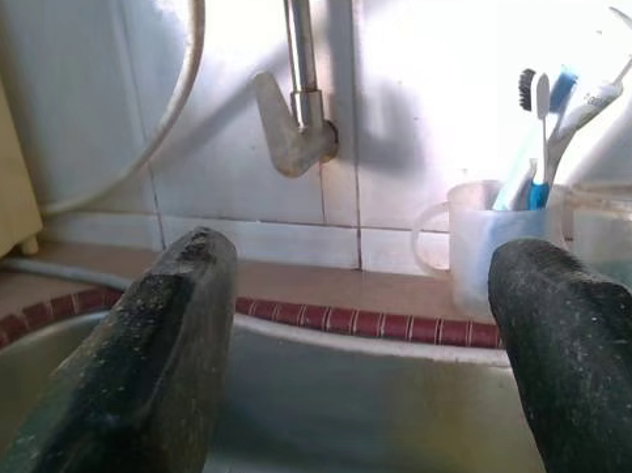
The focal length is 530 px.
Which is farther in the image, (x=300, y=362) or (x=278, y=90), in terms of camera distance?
(x=300, y=362)

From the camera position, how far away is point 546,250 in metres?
0.090

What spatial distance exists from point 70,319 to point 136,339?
1.287 feet

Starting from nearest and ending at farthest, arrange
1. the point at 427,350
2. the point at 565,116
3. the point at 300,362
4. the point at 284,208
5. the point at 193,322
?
the point at 193,322 < the point at 565,116 < the point at 427,350 < the point at 300,362 < the point at 284,208

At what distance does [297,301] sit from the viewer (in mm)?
395

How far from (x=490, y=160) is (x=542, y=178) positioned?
7.8 cm

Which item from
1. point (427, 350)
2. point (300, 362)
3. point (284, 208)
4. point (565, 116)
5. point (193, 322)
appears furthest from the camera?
point (284, 208)

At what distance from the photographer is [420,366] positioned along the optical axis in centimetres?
33.5

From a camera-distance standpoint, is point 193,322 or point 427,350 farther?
point 427,350

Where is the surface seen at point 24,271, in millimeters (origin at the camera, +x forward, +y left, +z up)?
(470, 257, -30)

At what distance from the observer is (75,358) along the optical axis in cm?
6.3

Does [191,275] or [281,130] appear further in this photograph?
[281,130]

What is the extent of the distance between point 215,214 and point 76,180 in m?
0.147

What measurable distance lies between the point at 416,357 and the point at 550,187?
5.11 inches

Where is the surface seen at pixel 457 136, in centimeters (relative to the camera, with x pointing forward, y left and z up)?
(37.2, -10.1, 7.1)

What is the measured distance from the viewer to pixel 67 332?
1.343ft

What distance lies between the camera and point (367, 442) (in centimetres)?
37.6

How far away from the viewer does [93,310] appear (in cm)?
42.2

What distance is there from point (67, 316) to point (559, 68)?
38.2 cm

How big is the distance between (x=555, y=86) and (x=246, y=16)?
0.767ft

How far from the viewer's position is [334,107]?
0.394 meters

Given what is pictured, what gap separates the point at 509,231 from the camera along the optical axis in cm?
31.4

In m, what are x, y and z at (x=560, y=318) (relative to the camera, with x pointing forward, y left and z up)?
(0.073, -0.034, -0.011)
